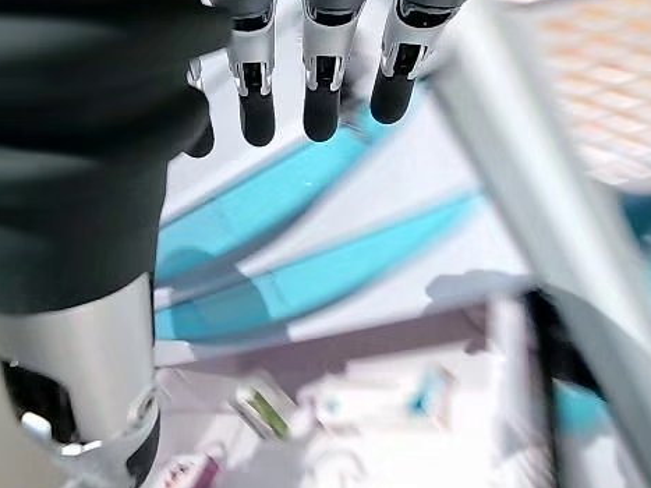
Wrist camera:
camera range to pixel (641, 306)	0.309 m
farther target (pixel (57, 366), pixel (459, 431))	Pixel (459, 431)
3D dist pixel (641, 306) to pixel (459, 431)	0.162 m
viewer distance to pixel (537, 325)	0.316 m
